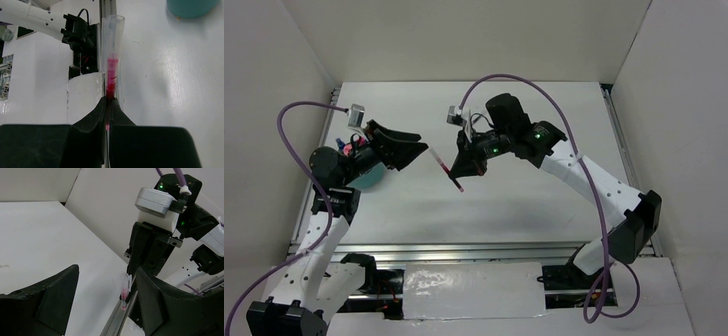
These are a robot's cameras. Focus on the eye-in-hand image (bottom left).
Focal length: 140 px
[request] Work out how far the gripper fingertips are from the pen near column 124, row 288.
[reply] 8.5 cm, roughly.
